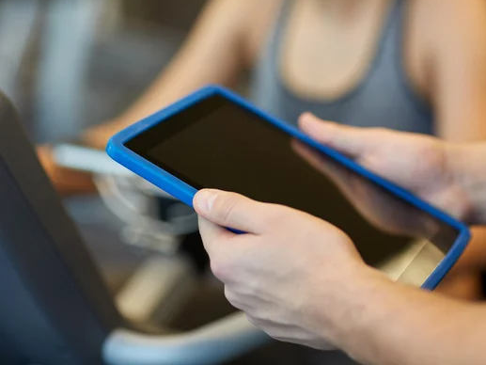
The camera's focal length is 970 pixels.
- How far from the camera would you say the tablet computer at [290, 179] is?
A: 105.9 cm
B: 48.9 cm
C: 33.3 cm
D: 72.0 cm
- D
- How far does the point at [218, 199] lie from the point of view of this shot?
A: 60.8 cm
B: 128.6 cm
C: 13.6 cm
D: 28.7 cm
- A
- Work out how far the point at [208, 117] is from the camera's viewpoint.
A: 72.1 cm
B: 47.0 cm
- A
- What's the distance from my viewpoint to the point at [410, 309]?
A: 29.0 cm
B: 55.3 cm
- B
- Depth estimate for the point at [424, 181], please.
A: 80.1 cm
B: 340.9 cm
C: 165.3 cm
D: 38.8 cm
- A
